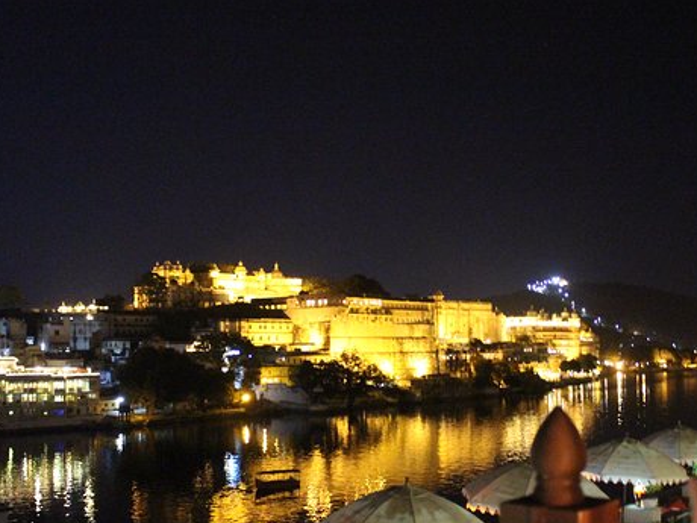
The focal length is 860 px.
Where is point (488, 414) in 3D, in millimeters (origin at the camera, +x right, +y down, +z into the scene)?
(8892, 9716, 53910)

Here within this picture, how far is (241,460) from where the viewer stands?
113 feet

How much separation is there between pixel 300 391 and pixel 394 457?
21320mm

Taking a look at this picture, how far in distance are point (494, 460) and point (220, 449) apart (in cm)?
1230

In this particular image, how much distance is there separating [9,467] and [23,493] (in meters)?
5.97

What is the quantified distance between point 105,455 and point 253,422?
14.9 m

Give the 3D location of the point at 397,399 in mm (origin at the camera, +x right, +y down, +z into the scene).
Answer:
(3572, 10001, 61803)

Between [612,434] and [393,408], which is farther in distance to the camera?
[393,408]

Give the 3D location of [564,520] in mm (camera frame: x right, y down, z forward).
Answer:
(576, 691, 2252)

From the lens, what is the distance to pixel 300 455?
35.8 metres

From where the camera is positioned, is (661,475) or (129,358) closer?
(661,475)

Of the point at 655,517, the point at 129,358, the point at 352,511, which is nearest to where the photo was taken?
the point at 655,517

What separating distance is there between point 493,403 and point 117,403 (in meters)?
28.2

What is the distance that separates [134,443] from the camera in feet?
130

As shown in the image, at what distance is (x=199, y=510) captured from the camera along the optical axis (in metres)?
24.6

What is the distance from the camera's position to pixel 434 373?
72.3 m

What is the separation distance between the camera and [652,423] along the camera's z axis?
45679 mm

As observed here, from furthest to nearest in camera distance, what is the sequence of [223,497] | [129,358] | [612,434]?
[129,358] > [612,434] > [223,497]

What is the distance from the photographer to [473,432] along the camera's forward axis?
43105 mm

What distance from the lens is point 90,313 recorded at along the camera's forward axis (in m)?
72.9

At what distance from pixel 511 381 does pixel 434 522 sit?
68.0 metres

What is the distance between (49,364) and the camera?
51.6 metres

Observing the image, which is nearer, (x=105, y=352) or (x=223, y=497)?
(x=223, y=497)
